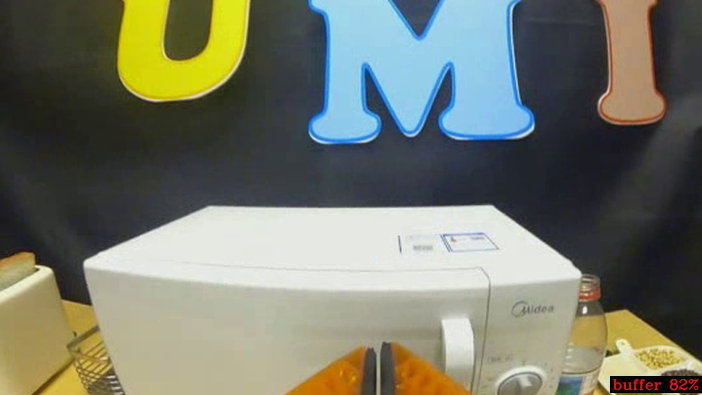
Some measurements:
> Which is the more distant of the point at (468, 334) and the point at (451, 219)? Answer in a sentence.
The point at (451, 219) sits farther back.
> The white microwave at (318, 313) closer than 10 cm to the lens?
No
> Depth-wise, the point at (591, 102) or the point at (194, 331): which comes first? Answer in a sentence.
That's the point at (194, 331).
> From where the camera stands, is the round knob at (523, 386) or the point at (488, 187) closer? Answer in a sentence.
The round knob at (523, 386) is in front.
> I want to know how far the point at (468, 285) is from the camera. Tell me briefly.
Roughly 27.3 cm from the viewpoint.
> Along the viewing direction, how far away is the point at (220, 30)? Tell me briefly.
Around 63.9 cm.
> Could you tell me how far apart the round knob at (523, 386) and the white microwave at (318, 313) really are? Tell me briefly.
About 16.6 cm.
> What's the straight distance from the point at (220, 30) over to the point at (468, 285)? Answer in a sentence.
My estimate is 60.7 cm.
